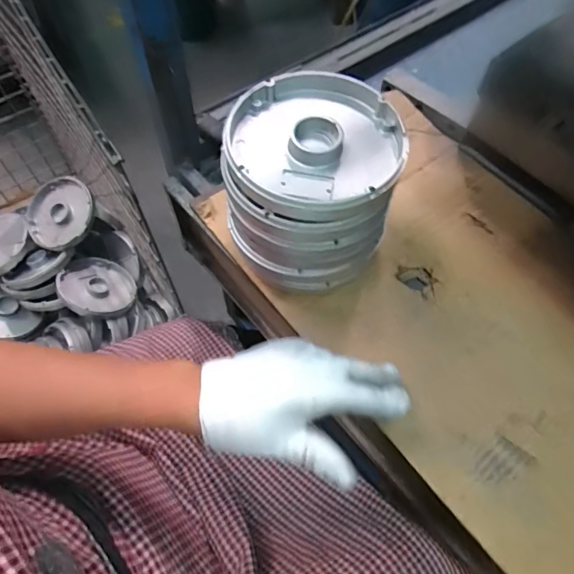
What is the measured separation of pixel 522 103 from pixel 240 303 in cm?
47.3

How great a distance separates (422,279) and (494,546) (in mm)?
231

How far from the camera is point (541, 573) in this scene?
1.096ft

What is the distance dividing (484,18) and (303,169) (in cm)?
81.4

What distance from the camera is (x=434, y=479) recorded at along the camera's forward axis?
367mm

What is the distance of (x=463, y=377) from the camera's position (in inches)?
15.95

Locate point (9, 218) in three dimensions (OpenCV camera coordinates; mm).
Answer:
(-540, -134, 881)

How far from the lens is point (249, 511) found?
1.738ft

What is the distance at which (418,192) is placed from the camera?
504 mm

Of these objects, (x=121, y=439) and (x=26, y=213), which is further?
(x=26, y=213)

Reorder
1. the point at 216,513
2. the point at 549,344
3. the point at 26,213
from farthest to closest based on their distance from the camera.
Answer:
1. the point at 26,213
2. the point at 216,513
3. the point at 549,344

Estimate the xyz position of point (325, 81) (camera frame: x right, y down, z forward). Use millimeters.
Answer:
(32, -173, 382)

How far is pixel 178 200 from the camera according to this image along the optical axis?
63.5 cm

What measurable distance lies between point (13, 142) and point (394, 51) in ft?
3.172

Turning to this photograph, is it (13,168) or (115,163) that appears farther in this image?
(13,168)

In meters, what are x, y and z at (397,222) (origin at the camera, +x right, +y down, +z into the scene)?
(0.117, -0.068, 0.480)

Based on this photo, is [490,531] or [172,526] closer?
[490,531]

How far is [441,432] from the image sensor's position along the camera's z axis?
383 millimetres

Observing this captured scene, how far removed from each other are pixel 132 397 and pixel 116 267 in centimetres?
64.5

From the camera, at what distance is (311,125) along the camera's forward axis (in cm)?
36.1

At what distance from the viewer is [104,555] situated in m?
0.334

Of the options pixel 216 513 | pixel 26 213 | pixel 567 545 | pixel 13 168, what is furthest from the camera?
pixel 13 168

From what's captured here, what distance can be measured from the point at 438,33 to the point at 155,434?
2.858 feet
